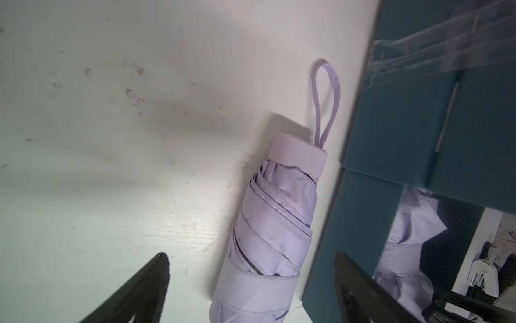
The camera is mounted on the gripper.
- Work out how far the gripper fingertips are from the purple umbrella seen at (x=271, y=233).
- About 4.6 cm
